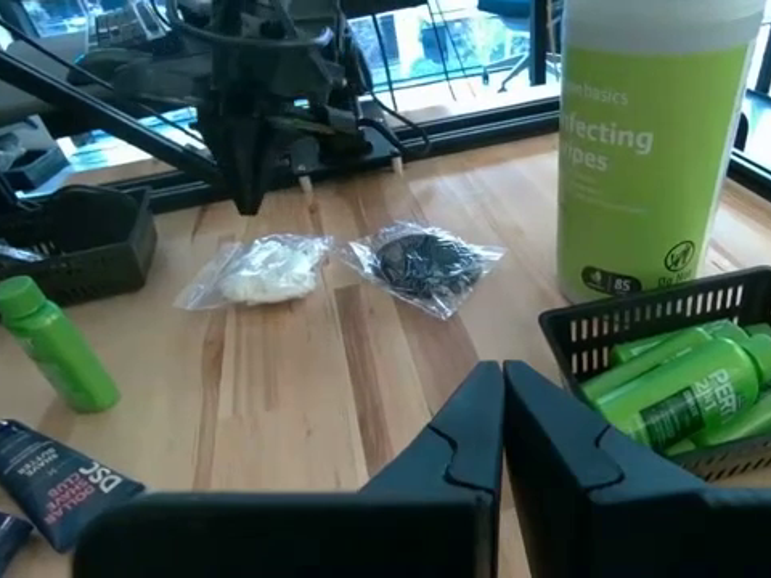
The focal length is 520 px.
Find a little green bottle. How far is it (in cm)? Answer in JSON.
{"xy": [53, 344], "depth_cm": 30.9}
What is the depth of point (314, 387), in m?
0.347
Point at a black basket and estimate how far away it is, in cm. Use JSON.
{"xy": [754, 296], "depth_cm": 32.5}
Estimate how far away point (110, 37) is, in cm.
90.7
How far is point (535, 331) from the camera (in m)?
0.372
